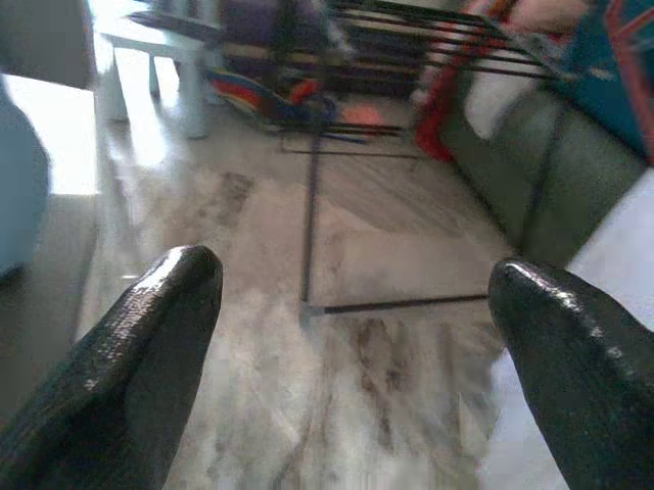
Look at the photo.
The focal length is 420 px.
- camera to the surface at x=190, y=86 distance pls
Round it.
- approximately 124 cm
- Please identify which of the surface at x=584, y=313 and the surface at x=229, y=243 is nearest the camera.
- the surface at x=584, y=313
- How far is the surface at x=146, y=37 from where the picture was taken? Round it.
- approximately 118 cm
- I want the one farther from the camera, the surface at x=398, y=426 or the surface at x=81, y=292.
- the surface at x=398, y=426
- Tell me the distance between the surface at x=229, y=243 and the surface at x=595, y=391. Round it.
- approximately 104 cm
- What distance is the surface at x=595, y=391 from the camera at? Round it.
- approximately 7 cm
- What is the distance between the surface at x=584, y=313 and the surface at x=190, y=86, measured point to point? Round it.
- approximately 136 cm
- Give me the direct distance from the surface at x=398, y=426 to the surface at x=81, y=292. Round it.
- approximately 63 cm
